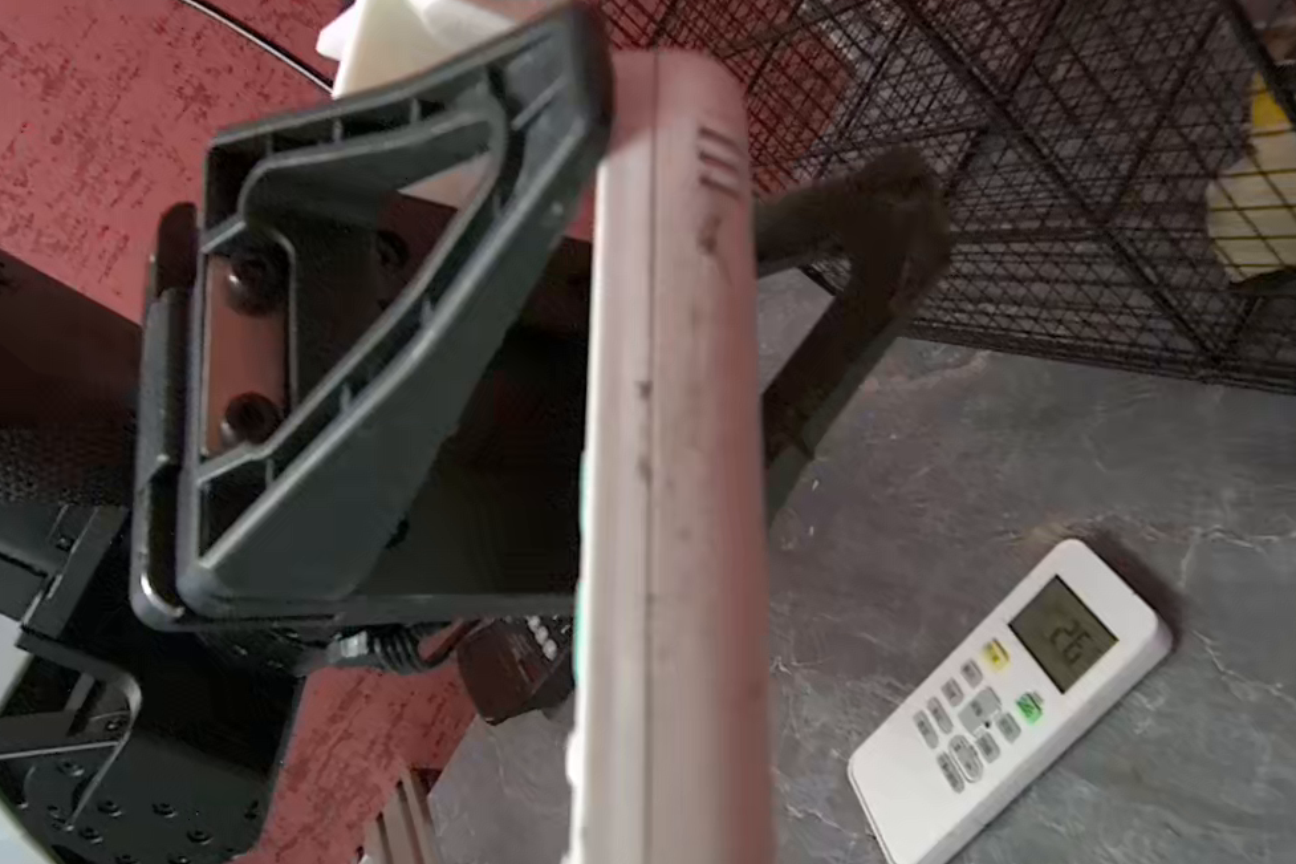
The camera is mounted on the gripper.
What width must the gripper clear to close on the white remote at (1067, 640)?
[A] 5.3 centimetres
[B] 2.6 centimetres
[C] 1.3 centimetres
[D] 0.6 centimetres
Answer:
[A]
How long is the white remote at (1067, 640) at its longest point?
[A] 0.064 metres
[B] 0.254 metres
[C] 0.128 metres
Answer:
[C]
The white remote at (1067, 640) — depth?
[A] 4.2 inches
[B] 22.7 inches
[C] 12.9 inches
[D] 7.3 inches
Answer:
[C]
